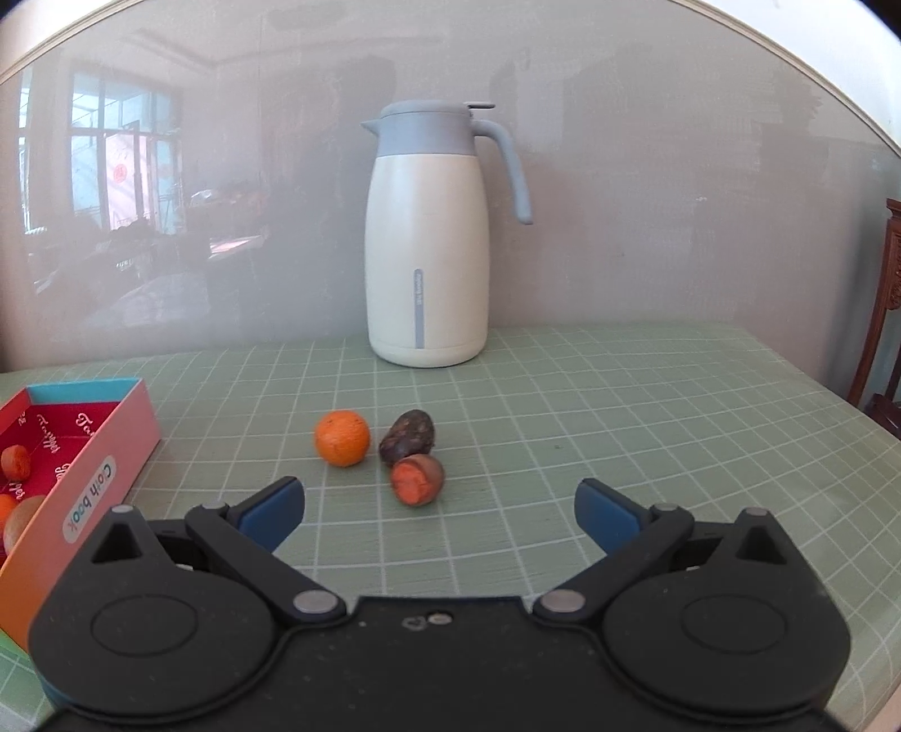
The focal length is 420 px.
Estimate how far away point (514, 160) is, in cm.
36.1
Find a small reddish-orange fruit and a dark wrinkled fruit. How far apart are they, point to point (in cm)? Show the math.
Small reddish-orange fruit: pixel (342, 433), depth ≈ 27.1 cm
Dark wrinkled fruit: pixel (411, 436), depth ≈ 27.0 cm
Gap in the image plane ≈ 4.6 cm
Depth gap = 27.1 - 27.0 = 0.1 cm
Straight-line distance = sqrt(gap in the image plane^2 + depth gap^2) = sqrt(4.6^2 + 0.1^2) = 4.6 cm
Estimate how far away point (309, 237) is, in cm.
47.4
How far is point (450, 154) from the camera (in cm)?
34.6
